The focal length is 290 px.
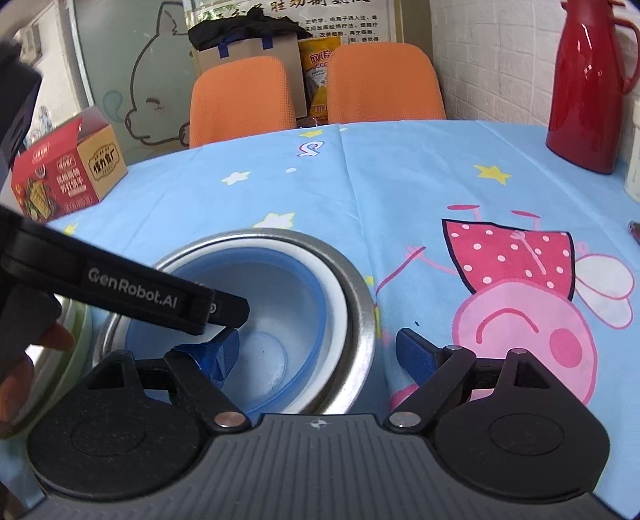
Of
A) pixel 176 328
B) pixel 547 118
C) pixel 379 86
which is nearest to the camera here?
pixel 176 328

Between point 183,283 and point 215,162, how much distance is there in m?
0.371

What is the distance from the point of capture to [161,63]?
1095 mm

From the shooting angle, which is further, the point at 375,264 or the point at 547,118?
the point at 547,118

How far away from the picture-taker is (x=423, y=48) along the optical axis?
1037 millimetres

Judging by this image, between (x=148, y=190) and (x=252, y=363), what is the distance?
355 mm

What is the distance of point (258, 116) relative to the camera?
81.4cm

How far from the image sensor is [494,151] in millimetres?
342

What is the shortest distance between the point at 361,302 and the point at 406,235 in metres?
0.118

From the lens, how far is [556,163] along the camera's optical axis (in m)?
0.312

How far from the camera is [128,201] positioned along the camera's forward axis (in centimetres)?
36.6

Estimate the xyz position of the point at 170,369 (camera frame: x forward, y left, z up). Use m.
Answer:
(0.077, 0.045, -0.033)

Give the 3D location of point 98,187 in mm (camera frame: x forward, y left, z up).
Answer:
(387, 371, 122)

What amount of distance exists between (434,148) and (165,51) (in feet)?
4.767

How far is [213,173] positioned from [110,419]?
38.3 cm

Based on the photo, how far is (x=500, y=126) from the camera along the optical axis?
425 millimetres

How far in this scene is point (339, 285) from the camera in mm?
130

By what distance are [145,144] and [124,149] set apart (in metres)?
0.154

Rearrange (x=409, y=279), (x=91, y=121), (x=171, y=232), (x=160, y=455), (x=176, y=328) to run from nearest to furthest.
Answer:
(x=160, y=455) < (x=176, y=328) < (x=409, y=279) < (x=171, y=232) < (x=91, y=121)

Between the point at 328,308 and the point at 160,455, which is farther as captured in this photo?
the point at 328,308

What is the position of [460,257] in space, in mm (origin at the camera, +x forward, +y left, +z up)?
(201, -102, 2)

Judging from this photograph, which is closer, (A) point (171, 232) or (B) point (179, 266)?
(B) point (179, 266)

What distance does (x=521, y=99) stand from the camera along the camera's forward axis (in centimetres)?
54.4
